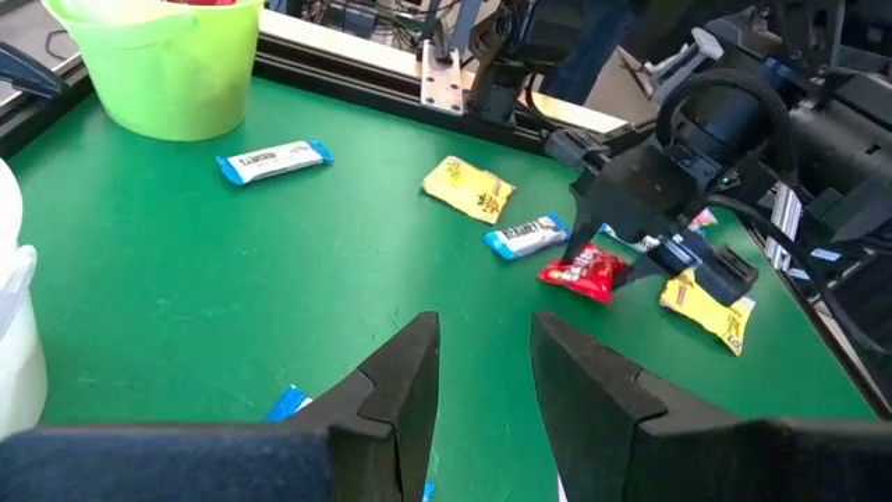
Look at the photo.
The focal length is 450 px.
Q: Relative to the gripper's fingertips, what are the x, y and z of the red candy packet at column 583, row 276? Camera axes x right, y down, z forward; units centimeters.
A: 10.0, -0.1, 26.2
